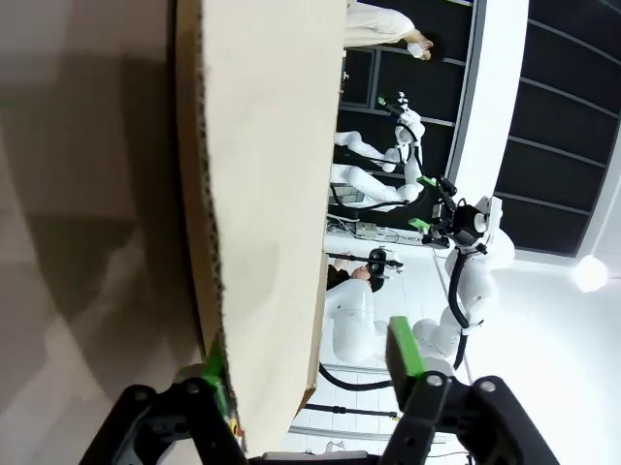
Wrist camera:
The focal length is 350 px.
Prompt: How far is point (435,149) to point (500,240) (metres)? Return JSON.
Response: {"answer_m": 4.25}

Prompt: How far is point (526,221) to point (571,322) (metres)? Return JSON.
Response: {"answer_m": 1.69}

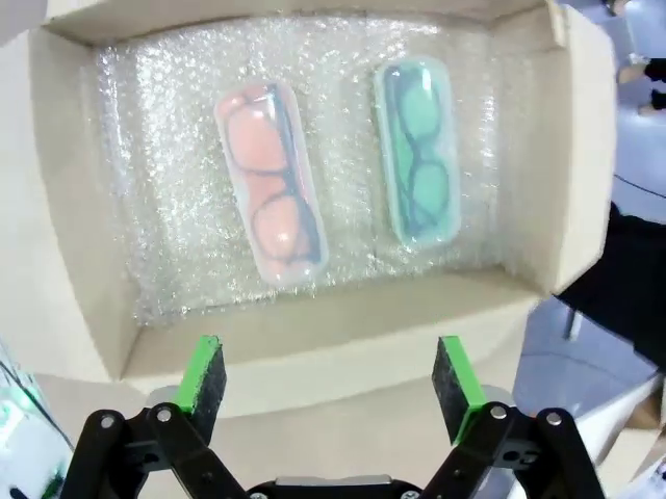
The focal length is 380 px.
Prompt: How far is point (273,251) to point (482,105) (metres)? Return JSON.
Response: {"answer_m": 0.23}

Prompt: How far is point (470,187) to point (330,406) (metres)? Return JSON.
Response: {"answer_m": 0.28}

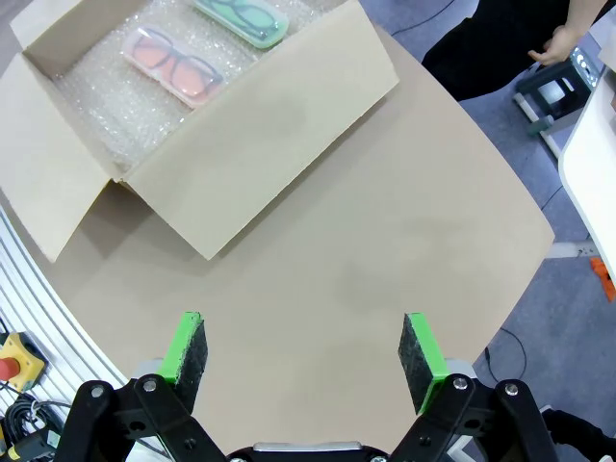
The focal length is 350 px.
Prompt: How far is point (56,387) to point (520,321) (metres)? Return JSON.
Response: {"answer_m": 1.61}

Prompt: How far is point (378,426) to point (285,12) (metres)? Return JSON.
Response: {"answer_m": 0.59}

